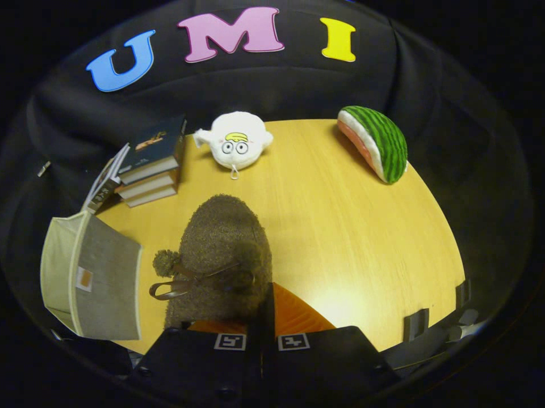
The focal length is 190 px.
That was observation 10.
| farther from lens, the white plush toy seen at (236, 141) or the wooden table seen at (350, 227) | The white plush toy |
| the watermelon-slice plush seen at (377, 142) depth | 34 cm |
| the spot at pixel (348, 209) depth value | 37 cm |
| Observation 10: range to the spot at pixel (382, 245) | 31 cm |
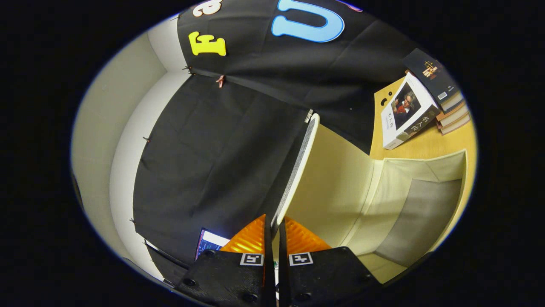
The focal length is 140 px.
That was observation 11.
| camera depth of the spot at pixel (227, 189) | 79 cm |
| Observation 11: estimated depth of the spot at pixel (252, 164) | 83 cm |
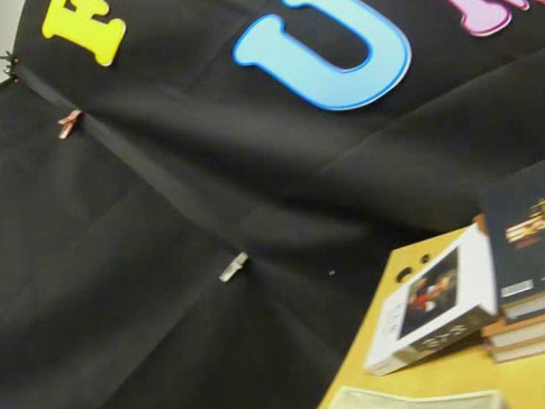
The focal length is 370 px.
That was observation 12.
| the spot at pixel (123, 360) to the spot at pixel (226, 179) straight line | 63 cm |
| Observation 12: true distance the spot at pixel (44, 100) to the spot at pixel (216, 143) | 80 cm |
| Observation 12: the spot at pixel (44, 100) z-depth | 119 cm |
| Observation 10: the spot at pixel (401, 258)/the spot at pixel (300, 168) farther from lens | The spot at pixel (300, 168) |
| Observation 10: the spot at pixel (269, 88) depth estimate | 57 cm |
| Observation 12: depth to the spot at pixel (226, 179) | 104 cm |
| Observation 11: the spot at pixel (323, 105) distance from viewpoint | 82 cm |
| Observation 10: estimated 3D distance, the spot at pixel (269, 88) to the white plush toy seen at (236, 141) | 37 cm |
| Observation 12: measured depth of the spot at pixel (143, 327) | 85 cm |
